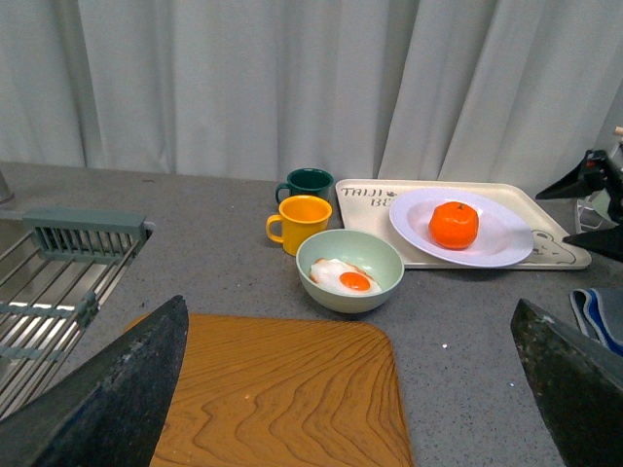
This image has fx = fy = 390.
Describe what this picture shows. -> A grey countertop holds a brown wooden board, a pale green bowl with a fried egg in it, yellow and dark green mugs, and a cream tray with a plate holding a round orange-red item.
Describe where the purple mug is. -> The mugs are yellow and dark green, not purple.
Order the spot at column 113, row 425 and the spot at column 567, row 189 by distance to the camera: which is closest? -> The spot at column 113, row 425.
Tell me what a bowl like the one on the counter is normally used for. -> It is normally used for holding or serving food.
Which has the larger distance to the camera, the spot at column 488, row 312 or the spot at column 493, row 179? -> The spot at column 493, row 179.
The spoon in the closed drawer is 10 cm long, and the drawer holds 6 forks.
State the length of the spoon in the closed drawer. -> The spoon is 10 cm long.
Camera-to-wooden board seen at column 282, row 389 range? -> 37.2 centimeters.
